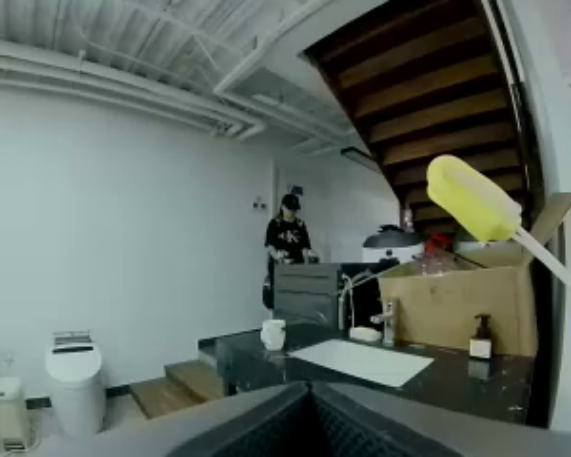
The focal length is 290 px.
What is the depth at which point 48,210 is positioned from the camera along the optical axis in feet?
6.183

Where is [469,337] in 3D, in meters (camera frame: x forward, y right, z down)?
(0.800, 0.603, 0.356)

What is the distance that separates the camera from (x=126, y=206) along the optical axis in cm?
231.2

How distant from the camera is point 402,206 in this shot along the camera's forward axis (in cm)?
291.8

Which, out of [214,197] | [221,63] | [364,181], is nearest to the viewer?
[221,63]

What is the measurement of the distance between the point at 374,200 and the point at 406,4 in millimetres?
3625

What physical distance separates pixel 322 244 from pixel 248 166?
1472mm

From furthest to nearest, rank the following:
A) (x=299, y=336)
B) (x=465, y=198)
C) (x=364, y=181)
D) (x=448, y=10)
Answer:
(x=364, y=181) → (x=448, y=10) → (x=299, y=336) → (x=465, y=198)

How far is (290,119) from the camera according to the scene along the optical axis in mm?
2830

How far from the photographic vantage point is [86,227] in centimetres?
207.5

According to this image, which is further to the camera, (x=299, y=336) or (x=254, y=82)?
(x=254, y=82)

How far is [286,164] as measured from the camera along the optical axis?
3.592 meters

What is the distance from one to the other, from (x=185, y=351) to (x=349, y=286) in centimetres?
188.8

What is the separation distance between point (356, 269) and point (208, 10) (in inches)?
78.47

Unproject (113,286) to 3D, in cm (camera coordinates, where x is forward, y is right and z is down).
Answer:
(216.4, -142.2, 45.9)

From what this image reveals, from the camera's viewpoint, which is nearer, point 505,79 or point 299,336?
point 299,336

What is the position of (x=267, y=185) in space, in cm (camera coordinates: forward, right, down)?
(337.0, -21.4, -50.5)

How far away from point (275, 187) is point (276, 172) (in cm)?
19.7

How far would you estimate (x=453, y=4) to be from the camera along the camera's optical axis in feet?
4.435

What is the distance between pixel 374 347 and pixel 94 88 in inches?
106.39

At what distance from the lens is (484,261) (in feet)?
3.842

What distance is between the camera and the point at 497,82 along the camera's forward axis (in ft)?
5.340

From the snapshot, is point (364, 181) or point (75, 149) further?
point (364, 181)
